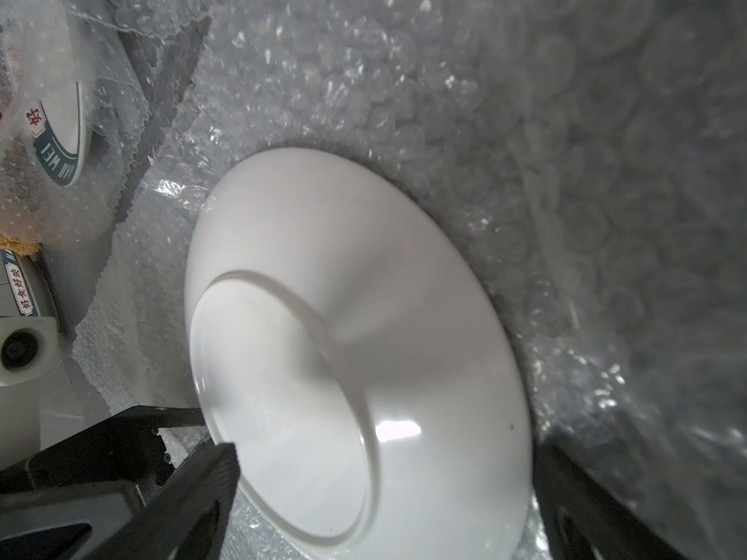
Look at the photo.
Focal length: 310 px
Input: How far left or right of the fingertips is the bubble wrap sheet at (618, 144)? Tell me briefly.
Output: 4.9 centimeters right, roughly.
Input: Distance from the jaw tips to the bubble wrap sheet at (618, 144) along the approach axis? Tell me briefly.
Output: 1.2 centimeters ahead.
